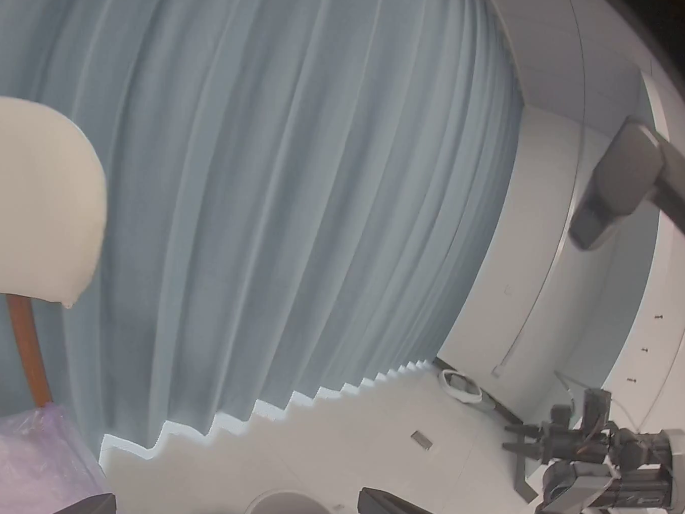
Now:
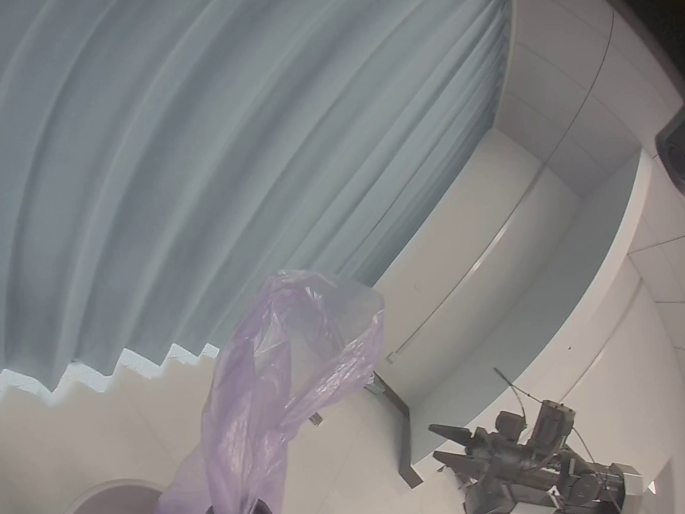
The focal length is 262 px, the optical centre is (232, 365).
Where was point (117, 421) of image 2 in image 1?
[257, 456]
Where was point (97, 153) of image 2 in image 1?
[233, 267]
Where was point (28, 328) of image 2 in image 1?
[189, 389]
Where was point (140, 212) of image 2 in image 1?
[263, 297]
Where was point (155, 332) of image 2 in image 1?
[278, 383]
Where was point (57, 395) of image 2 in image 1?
[209, 438]
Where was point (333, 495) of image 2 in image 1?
[446, 512]
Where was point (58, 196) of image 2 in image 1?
[209, 298]
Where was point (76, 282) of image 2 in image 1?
[228, 355]
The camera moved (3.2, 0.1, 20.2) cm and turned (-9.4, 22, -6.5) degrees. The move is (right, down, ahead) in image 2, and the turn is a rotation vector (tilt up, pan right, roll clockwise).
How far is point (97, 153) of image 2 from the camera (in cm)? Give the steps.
Match in image 1: (233, 267)
Lens distortion: too large to triangulate
Estimated depth ≈ 31.2 cm
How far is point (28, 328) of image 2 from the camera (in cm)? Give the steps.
Match in image 1: (189, 389)
Lens distortion: too large to triangulate
Estimated depth ≈ 48.5 cm
